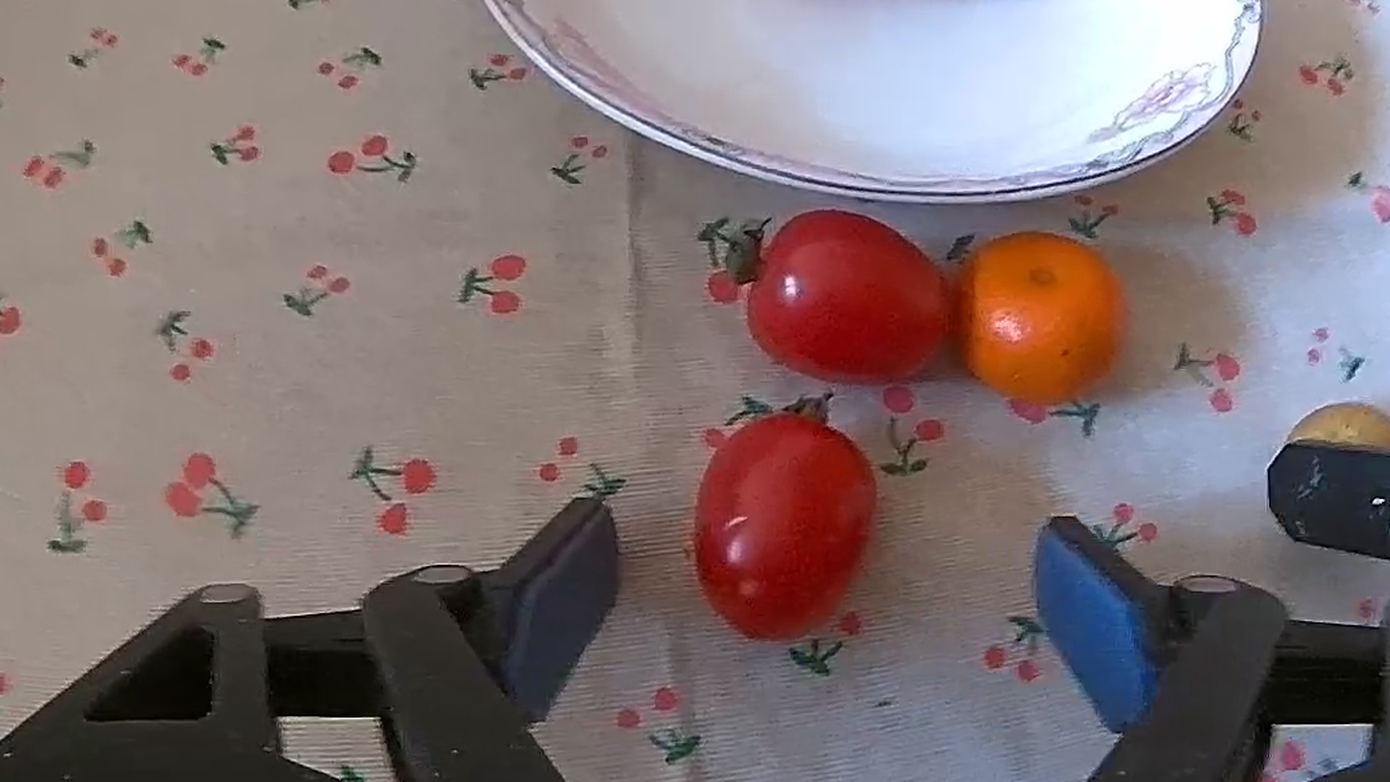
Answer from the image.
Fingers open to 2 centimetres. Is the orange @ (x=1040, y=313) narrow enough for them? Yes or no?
No.

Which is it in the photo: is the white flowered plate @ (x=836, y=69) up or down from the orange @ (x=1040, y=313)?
Up.

